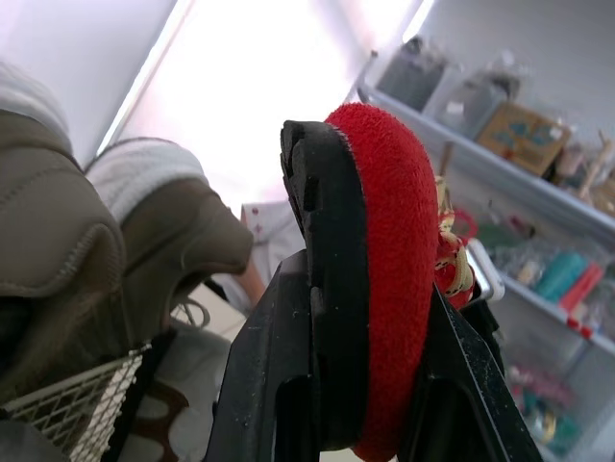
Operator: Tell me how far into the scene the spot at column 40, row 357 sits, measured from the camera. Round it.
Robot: Approx. 15 cm
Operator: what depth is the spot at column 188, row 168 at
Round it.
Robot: Approx. 24 cm
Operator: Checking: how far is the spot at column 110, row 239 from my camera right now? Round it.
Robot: Approx. 13 cm
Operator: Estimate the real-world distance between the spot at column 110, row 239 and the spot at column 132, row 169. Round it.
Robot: Approx. 10 cm
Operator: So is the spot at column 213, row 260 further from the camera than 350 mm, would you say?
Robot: No
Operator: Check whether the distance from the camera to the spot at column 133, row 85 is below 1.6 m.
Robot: Yes
